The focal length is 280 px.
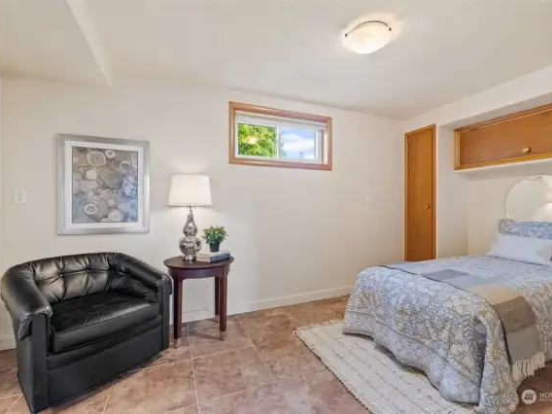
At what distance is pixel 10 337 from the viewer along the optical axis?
232 cm

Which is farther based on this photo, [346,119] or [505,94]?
[346,119]

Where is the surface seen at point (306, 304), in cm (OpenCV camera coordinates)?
(36, 113, 326)

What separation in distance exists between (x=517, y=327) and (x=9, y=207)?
146 inches

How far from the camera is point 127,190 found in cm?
260

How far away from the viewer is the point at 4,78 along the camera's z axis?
2316 millimetres

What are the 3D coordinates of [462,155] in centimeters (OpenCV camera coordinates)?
(232, -64, 346)

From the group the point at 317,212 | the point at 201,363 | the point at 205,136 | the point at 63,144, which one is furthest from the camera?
the point at 317,212

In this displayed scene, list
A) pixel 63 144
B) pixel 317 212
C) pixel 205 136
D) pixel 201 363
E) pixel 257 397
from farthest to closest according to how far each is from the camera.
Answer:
1. pixel 317 212
2. pixel 205 136
3. pixel 63 144
4. pixel 201 363
5. pixel 257 397

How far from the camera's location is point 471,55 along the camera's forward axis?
2.26 m

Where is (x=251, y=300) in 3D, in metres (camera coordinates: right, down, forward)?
(-0.26, 1.02, 3.07)

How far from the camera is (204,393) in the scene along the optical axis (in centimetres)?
173

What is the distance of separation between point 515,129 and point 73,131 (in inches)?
168

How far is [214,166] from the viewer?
9.57 feet

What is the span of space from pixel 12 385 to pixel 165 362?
0.91 metres

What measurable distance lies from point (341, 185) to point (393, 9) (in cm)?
204

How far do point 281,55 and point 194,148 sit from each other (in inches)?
47.3

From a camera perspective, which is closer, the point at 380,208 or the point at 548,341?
the point at 548,341

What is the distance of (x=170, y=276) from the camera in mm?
2378

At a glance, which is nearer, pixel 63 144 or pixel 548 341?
pixel 548 341

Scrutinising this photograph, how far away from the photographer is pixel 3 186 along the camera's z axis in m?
2.31

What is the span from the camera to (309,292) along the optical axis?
11.1 feet

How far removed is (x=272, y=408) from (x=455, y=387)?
103 cm
